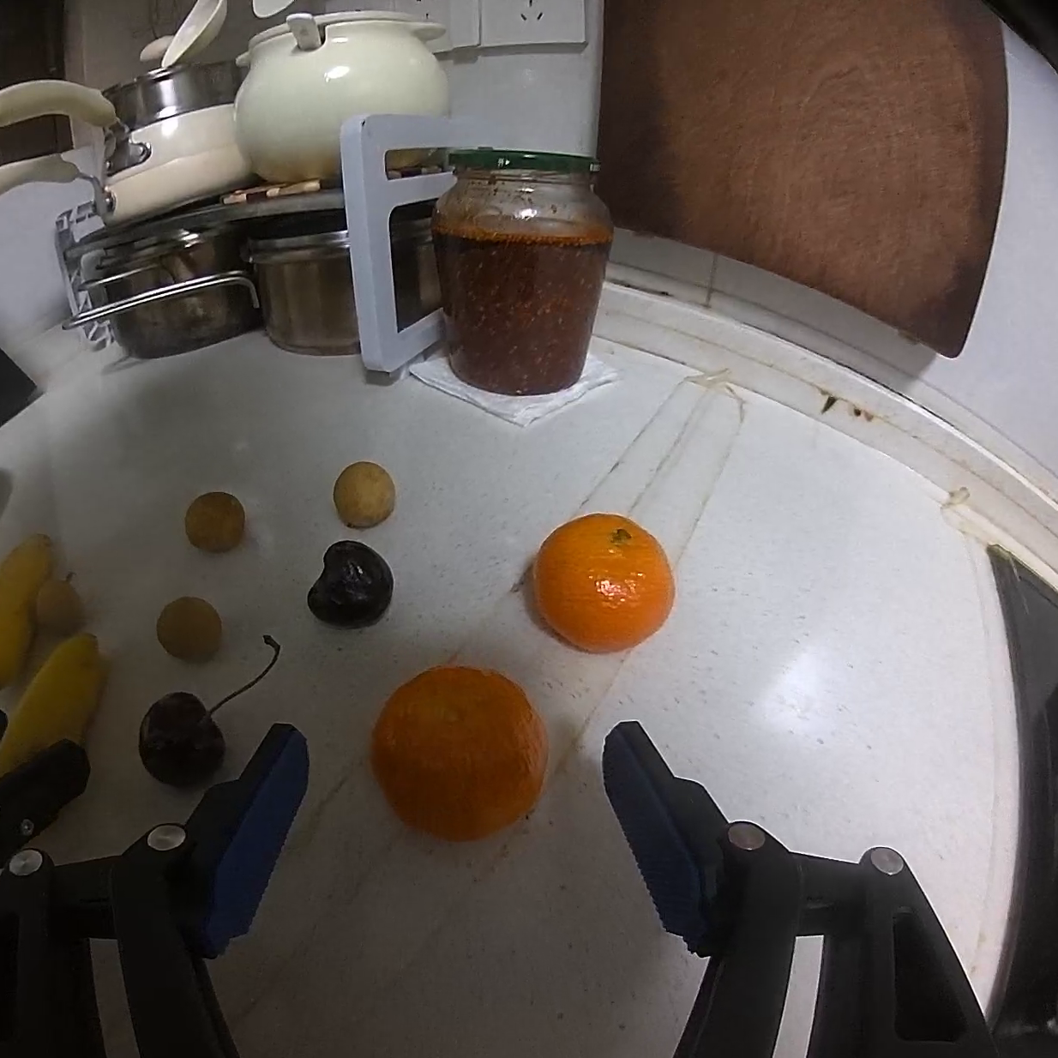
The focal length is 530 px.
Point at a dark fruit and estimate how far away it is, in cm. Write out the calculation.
Pixel: (353, 590)
Opposite edges: (337, 626), (370, 548)
Apparent span = sqrt((370 - 337)^2 + (626 - 548)^2) = 85 px
Real span: about 3.0 cm
Depth = focal length * real span / apparent span = 530 * 3.0 / 85 = 18.7 cm
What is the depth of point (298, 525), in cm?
23.0
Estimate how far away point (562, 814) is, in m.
0.143
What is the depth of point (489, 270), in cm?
24.0
